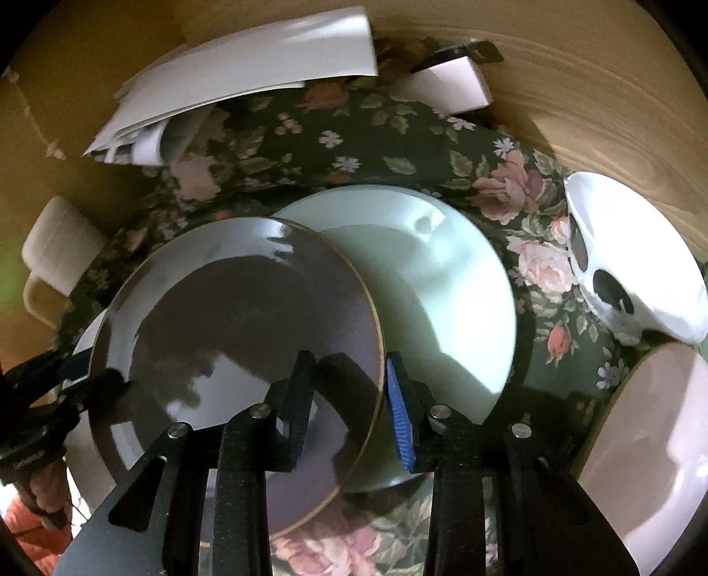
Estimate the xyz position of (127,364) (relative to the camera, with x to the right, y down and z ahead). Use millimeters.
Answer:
(-156, 51, 143)

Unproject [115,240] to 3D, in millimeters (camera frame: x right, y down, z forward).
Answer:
(-238, -54, 202)

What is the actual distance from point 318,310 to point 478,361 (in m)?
0.085

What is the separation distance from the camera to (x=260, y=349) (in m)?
0.141

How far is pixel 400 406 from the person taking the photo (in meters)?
0.084

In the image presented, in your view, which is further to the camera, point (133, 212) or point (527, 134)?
point (133, 212)

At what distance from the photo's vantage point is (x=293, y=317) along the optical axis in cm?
14.5

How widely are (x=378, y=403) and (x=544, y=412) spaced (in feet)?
0.301

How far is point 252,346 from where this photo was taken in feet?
0.469

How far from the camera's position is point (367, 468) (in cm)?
10.3

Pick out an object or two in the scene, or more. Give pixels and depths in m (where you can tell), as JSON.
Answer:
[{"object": "brown plate", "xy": [229, 319], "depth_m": 0.154}, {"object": "spotted white bowl", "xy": [636, 274]}, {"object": "pale green plate", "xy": [442, 283], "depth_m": 0.150}]

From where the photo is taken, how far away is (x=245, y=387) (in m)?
0.131

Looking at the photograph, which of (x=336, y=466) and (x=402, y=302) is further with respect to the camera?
(x=402, y=302)

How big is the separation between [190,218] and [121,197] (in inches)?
4.27

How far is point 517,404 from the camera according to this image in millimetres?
110

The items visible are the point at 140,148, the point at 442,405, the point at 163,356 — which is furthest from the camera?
the point at 163,356

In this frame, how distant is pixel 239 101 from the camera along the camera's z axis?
12.4 centimetres

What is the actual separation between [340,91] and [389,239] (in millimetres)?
96
